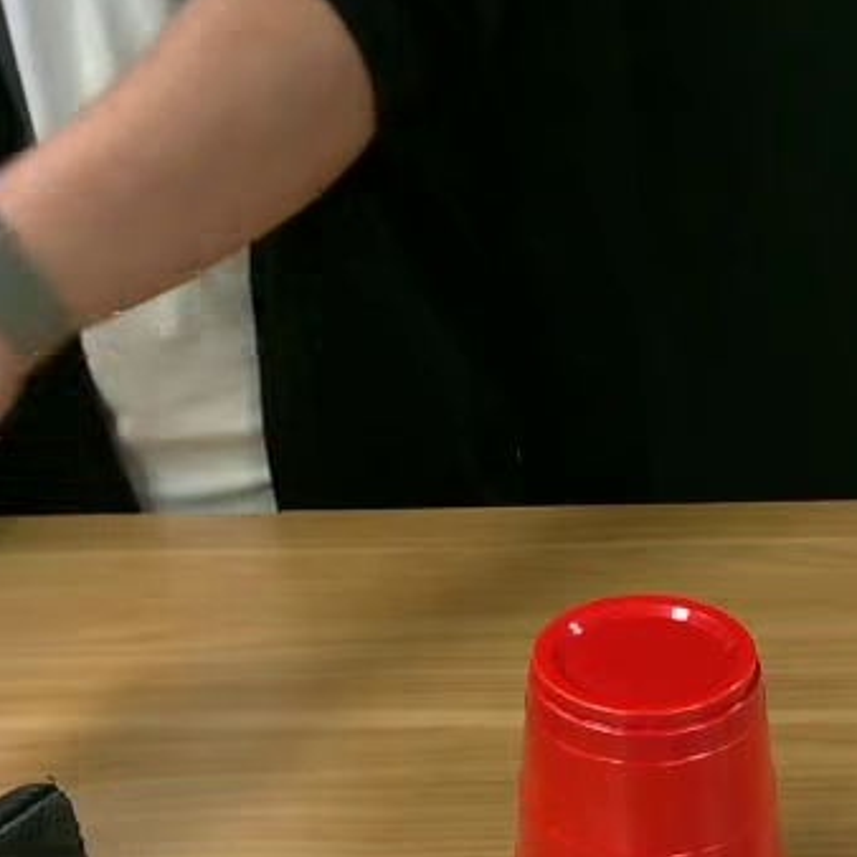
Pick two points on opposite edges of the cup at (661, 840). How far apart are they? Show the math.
Actual size ≈ 7.2 cm
Edges: (518, 840), (779, 840)
Size in pixels = 779 − 518 = 261 px
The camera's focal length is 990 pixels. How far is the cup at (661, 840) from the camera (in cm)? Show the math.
Distance = focal length × actual size / size in pixels = 990 × 7.2 / 261 = 27.3 cm
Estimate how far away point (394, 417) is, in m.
0.662
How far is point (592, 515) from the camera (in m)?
0.628
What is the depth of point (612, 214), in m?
0.711
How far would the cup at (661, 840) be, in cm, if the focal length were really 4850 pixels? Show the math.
Distance = focal length × actual size / size in pixels = 4850 × 7.2 / 261 = 133.8 cm
